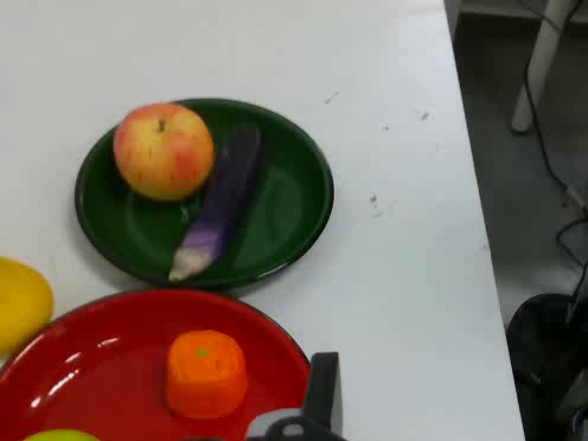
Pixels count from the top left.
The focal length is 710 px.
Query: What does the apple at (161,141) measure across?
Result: 0.082 metres
